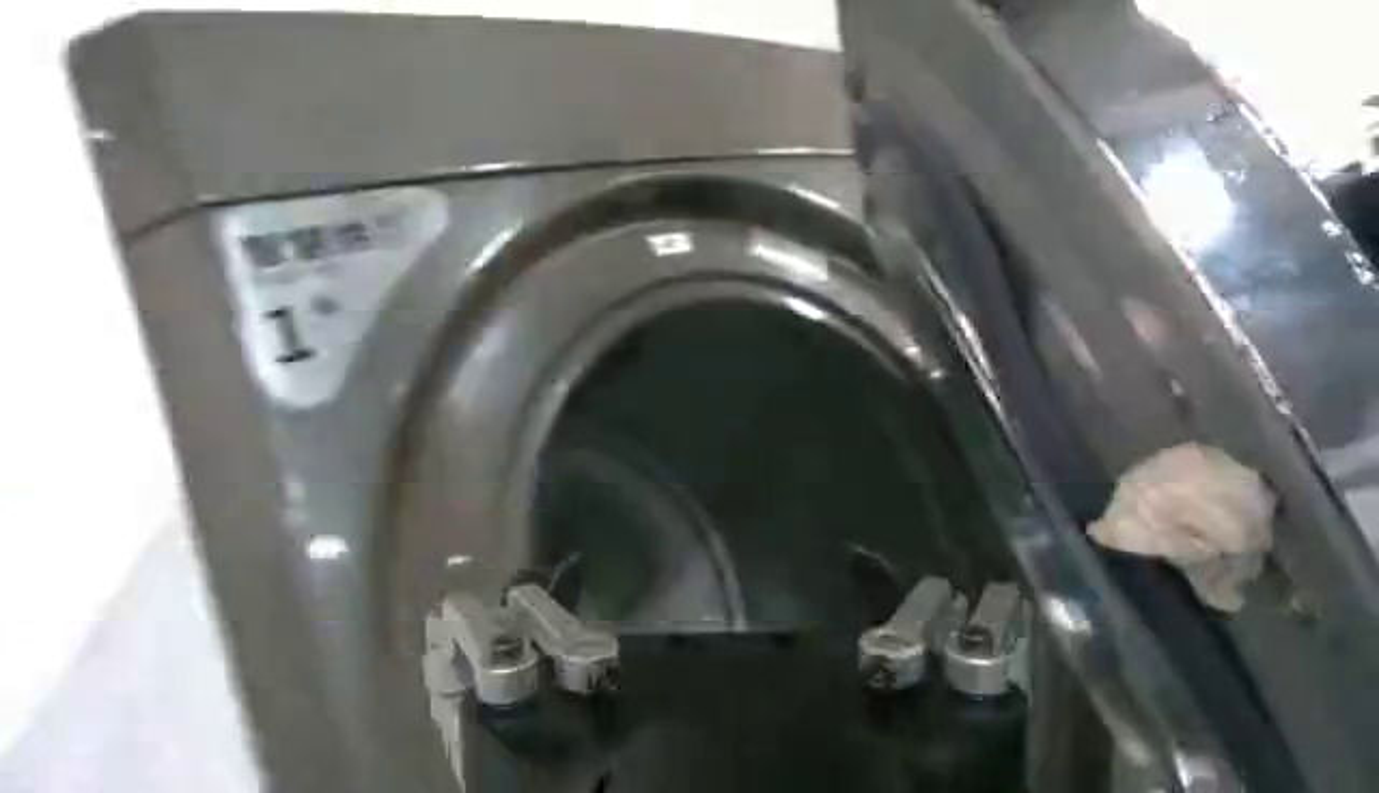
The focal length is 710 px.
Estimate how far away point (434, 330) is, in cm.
41.2
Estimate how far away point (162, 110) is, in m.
0.388
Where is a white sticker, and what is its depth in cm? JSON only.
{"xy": [324, 251], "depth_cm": 38.9}
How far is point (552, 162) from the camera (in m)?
0.492
